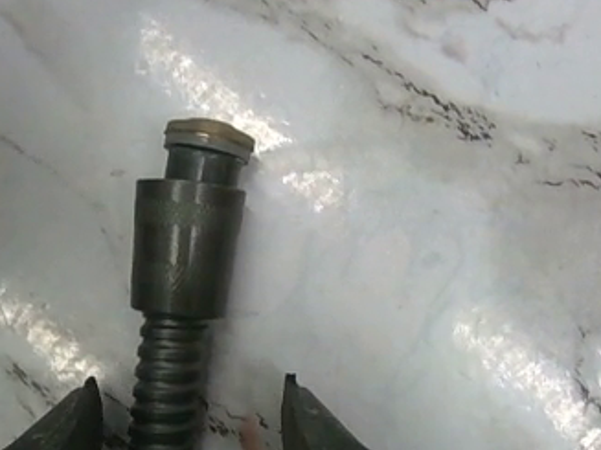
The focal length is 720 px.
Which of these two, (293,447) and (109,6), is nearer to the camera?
(293,447)

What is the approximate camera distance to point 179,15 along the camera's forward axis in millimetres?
159

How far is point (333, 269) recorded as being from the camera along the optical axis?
0.153 m

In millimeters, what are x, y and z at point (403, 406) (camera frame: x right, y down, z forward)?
(21, 38, 151)

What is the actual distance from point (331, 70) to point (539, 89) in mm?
43

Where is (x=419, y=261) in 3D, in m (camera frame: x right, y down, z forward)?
(0.024, 0.008, 0.154)

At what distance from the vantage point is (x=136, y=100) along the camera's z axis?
6.16 inches

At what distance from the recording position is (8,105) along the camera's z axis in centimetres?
15.6

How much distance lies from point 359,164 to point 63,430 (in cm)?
8.1

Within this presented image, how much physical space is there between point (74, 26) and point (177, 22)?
0.023 m

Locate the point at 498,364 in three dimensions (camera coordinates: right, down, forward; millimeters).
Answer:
(41, 29, 152)

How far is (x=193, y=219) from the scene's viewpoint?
0.136 metres

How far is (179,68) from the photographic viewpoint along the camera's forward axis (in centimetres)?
15.7

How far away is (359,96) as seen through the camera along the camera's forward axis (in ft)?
0.516

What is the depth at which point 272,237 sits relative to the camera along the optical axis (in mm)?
154

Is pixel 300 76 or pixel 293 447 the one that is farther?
pixel 300 76

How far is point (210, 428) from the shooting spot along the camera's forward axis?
0.149 m

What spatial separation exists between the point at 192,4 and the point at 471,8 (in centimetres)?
5.8

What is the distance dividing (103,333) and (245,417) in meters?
0.035

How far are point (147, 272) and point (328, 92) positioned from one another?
0.178 ft

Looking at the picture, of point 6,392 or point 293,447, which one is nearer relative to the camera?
point 293,447
